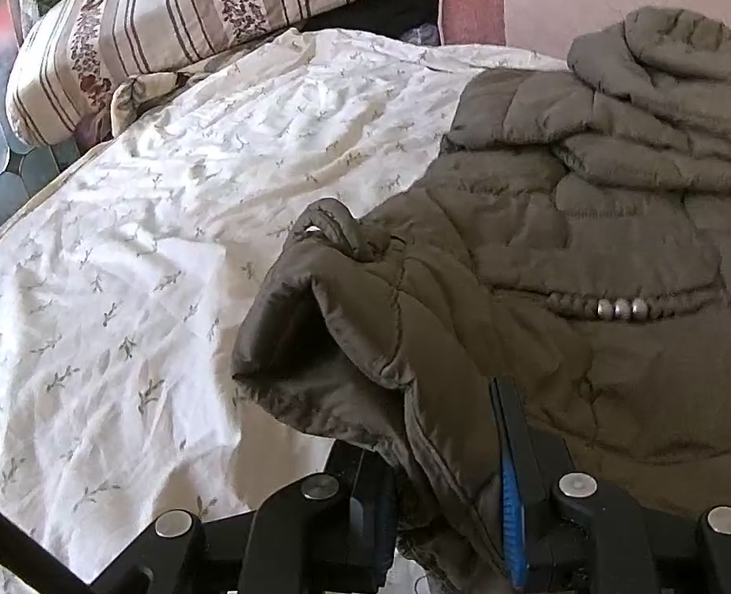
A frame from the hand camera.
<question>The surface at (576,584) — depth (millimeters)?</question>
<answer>63mm</answer>
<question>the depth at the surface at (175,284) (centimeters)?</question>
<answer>32.3cm</answer>
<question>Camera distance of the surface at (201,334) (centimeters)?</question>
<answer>26.7cm</answer>
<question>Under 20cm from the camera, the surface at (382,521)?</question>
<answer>yes</answer>
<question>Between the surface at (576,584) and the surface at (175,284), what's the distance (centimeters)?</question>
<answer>31.3cm</answer>
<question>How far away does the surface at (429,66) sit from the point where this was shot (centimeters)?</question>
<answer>62.7cm</answer>
